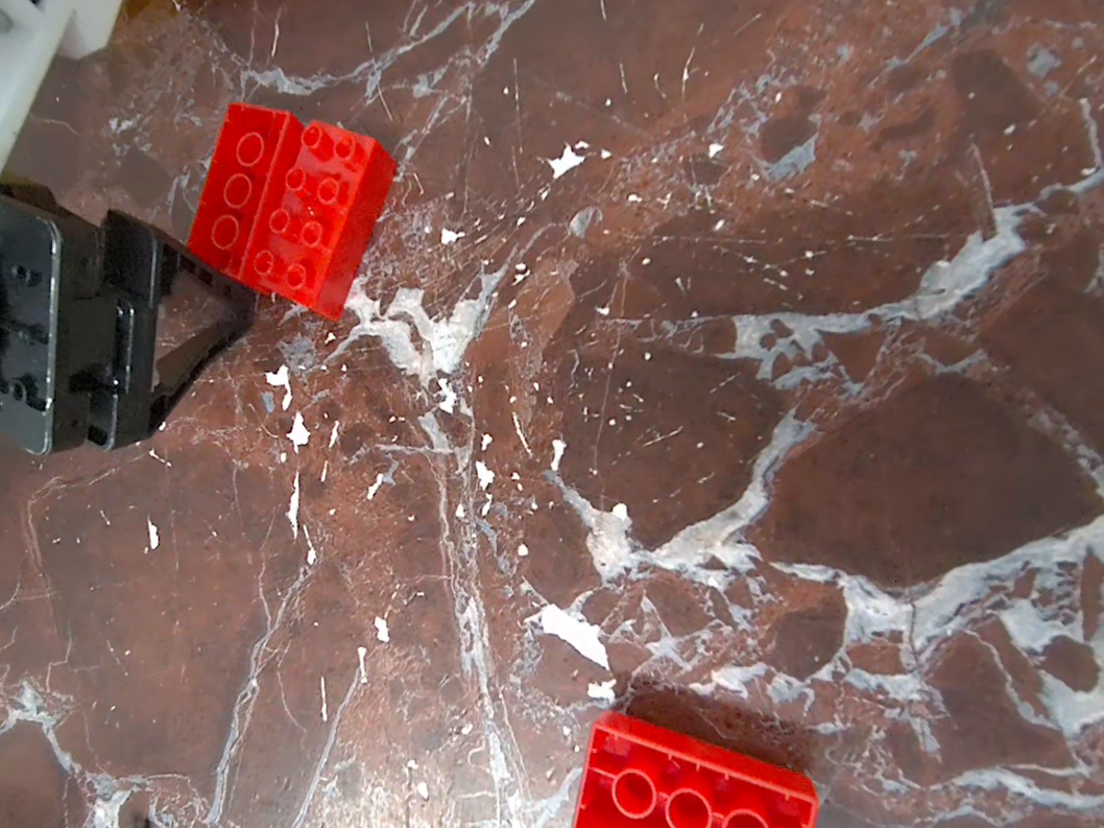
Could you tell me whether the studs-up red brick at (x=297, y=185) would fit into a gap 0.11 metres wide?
yes
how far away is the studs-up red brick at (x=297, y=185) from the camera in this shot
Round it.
0.27 metres
